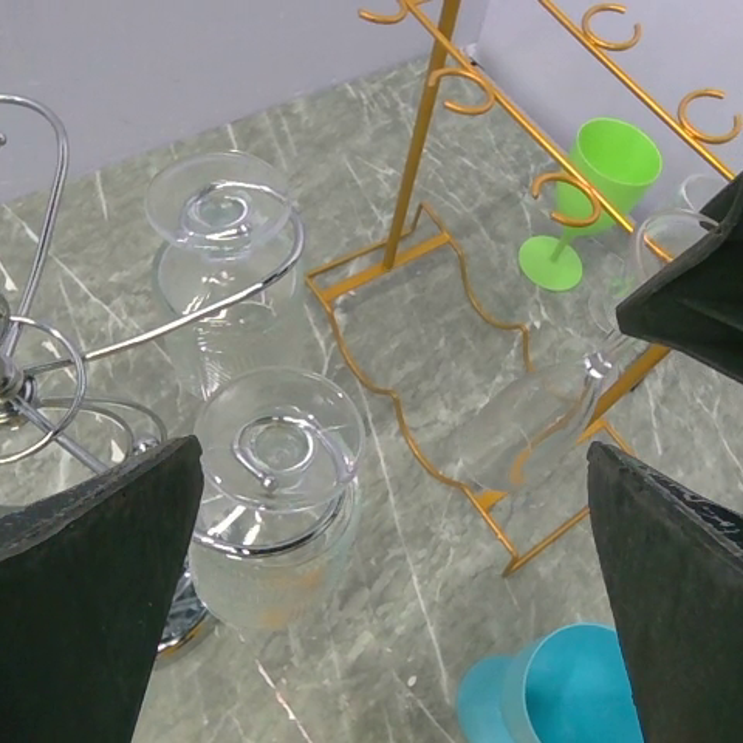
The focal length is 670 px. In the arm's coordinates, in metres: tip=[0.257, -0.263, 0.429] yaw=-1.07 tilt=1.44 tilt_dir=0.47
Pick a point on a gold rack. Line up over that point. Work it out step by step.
Gold rack: at (692, 132)
Going straight down, the gripper lands at: (284, 683)
Offset right in the picture ≈ 0.168 m
Offset up in the picture ≈ 0.236 m
Picture right, in the arm's axes = (cos(yaw), sin(yaw)) = (cos(-1.07), sin(-1.07)) = (0.480, -0.877)
Picture up, in the arm's axes = (-sin(yaw), cos(yaw)) = (0.877, 0.480)
Move = offset right * picture right + offset up * picture up = 0.168 * (0.480, -0.877) + 0.236 * (0.877, 0.480) = (0.288, -0.034) m
Target = tip + move = (0.257, -0.263) + (0.288, -0.034) = (0.545, -0.297) m
Distance to move = sqrt(0.288^2 + (-0.034)^2) = 0.290 m
Lined up already (within 0.02 m)? 0.290 >= 0.02, so no
